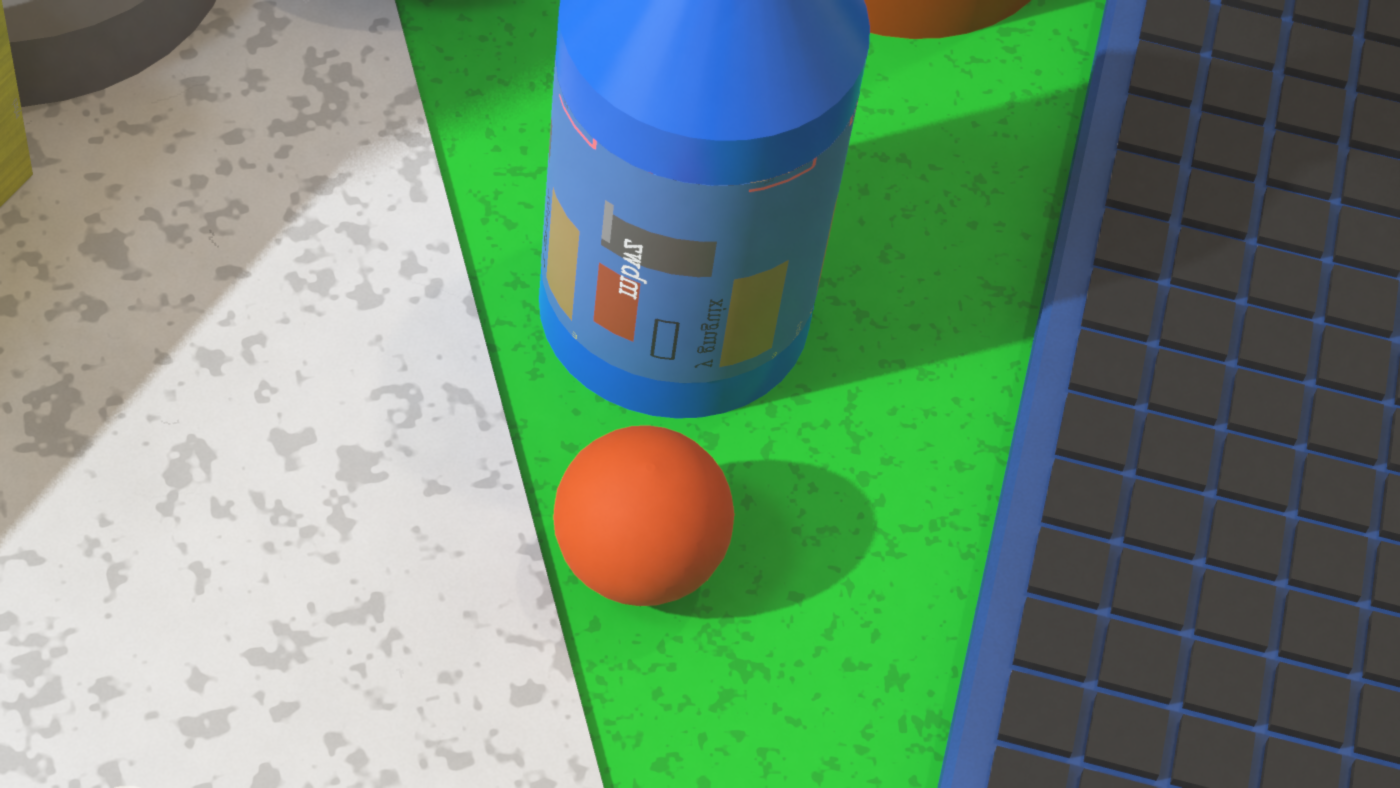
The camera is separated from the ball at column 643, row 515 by 58.3 cm.
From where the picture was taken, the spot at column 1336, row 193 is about 68.1 cm away.
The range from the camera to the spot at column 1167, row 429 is 63.2 cm.
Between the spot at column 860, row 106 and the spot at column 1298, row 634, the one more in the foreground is the spot at column 1298, row 634.
